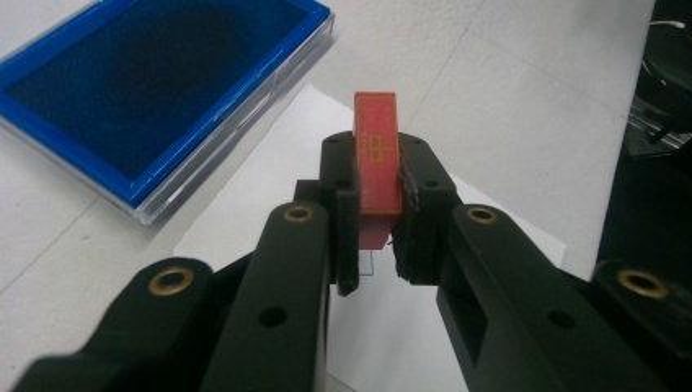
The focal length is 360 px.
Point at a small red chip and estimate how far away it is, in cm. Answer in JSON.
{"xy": [376, 131], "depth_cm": 10.3}
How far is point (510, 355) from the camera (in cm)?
5.6
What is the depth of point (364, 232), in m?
0.10
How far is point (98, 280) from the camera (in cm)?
13.0
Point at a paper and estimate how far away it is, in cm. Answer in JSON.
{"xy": [390, 347], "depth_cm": 13.4}
